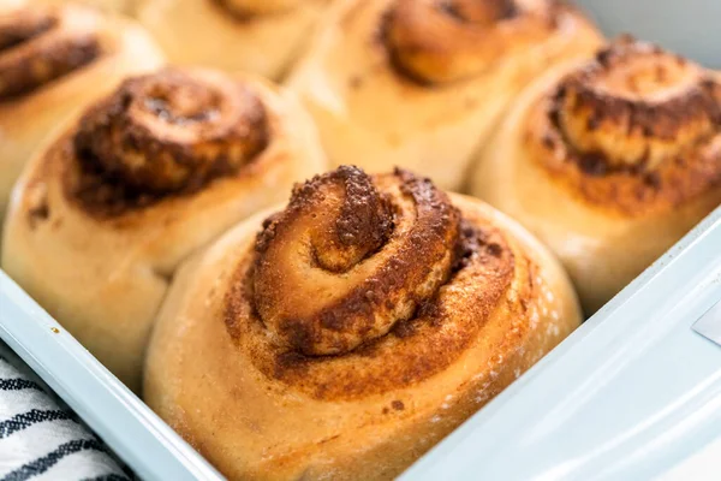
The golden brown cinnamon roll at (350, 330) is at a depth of 252 mm.
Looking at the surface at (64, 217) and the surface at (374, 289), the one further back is the surface at (64, 217).
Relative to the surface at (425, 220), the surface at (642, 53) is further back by 60 mm.
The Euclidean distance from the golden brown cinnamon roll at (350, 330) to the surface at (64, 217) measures 98 mm.
